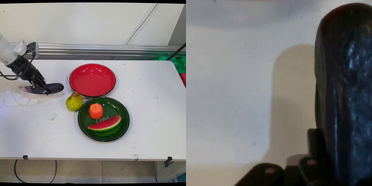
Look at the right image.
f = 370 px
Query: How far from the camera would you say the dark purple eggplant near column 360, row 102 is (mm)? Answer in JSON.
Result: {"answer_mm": 147}
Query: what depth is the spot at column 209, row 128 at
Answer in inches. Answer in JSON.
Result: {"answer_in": 9.8}
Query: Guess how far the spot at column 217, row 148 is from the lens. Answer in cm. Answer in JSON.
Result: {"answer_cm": 24.7}
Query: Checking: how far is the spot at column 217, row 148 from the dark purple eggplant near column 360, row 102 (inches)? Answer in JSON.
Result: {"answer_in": 5.0}
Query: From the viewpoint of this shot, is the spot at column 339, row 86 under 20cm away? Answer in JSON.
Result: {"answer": true}
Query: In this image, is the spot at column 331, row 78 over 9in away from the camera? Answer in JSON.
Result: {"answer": false}
